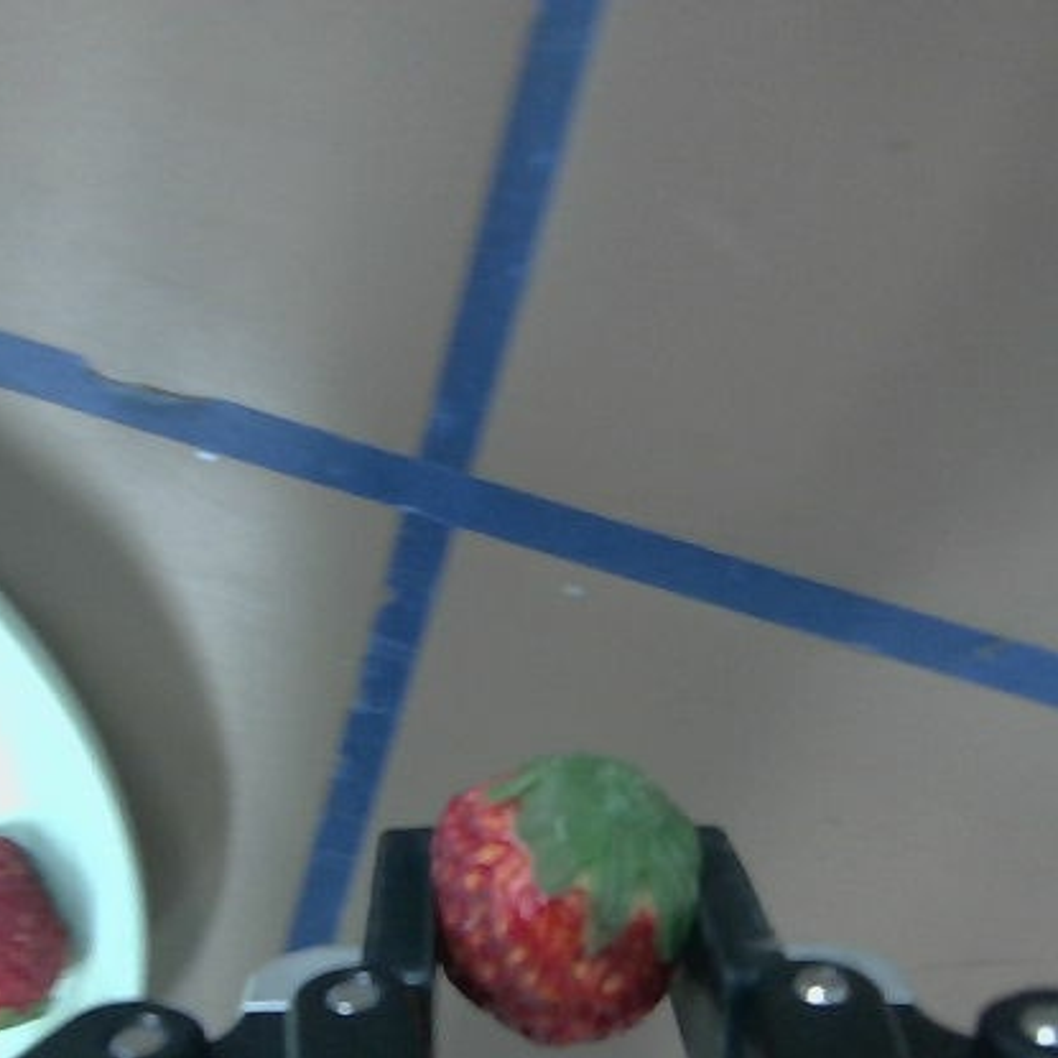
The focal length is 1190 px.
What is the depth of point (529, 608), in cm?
21.4
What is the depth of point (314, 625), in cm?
21.8
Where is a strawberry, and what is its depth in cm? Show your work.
Pixel: (564, 865)
Opposite edges: (564, 755), (564, 1043)
Apparent size = 1043 − 755 = 288 px
Physical size ≈ 3.2 cm
Distance from the camera = focal length × physical size ÷ apparent size = 1190 × 3.2 ÷ 288 = 13.2 cm
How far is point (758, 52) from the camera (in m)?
0.176
